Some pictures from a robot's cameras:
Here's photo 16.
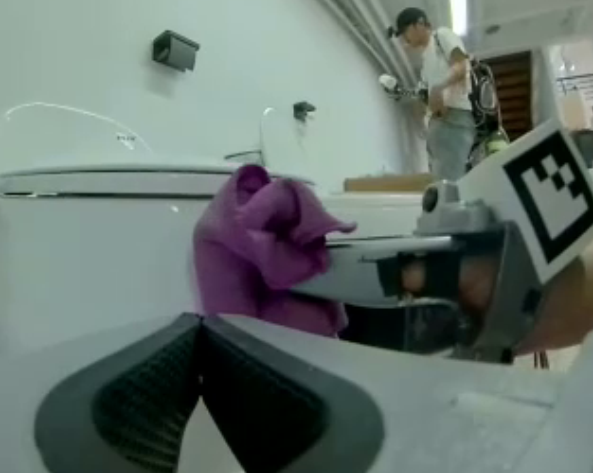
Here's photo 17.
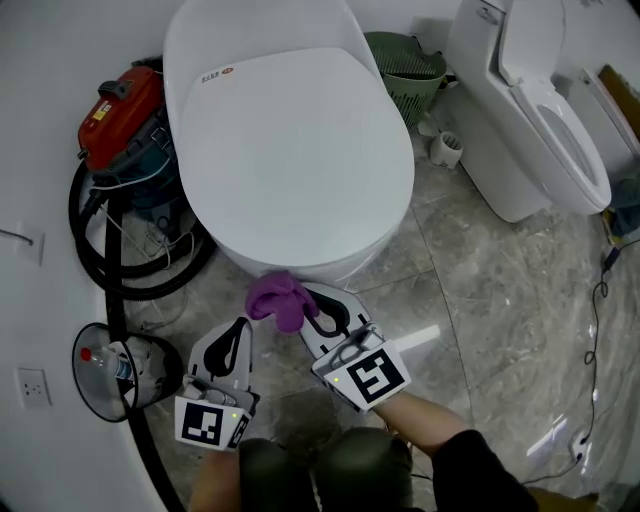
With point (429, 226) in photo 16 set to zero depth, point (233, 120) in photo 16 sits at 113.3 centimetres.
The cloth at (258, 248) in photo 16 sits 15.5 centimetres from the camera.
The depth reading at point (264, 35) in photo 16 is 155.6 centimetres.
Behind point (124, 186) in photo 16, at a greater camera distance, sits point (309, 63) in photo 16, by 194.8 centimetres.
